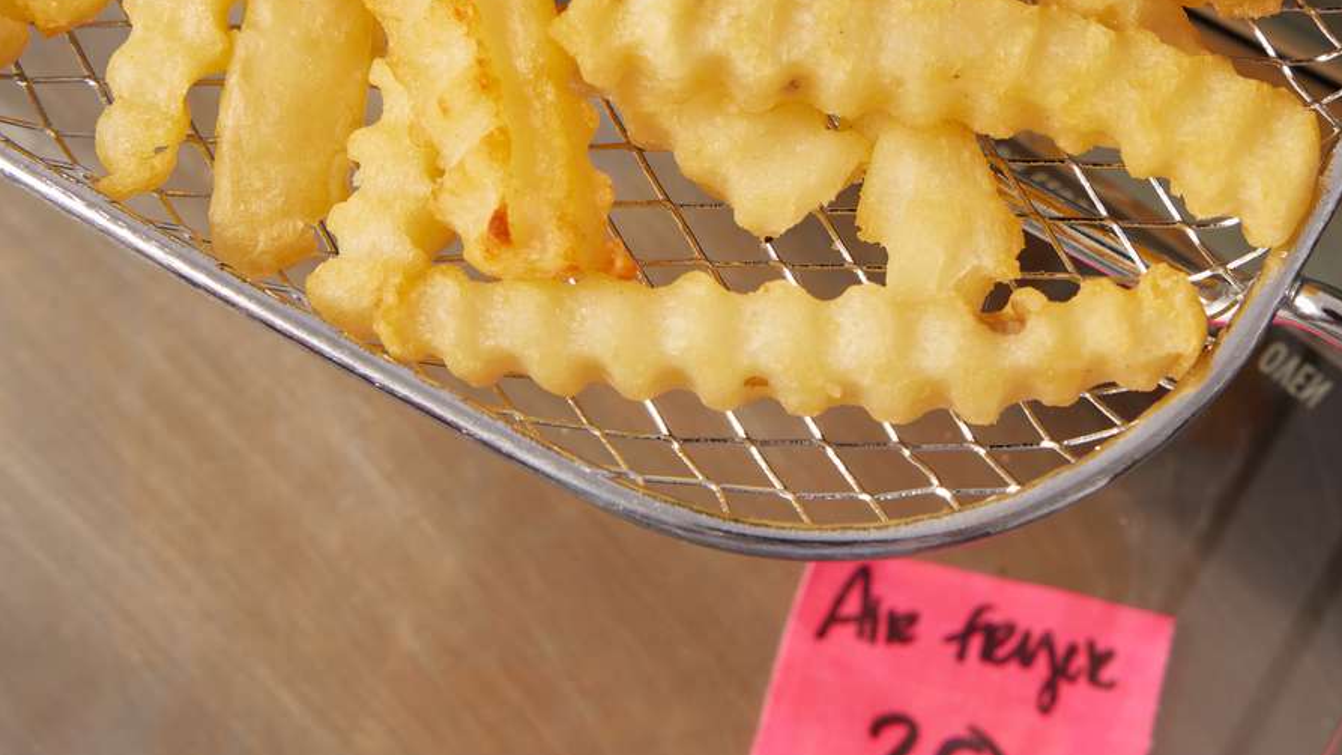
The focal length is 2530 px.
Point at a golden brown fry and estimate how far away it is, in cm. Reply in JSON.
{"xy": [807, 342], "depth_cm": 28.7}
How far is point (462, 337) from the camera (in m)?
0.292
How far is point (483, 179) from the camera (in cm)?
28.5
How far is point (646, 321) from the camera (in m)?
0.291
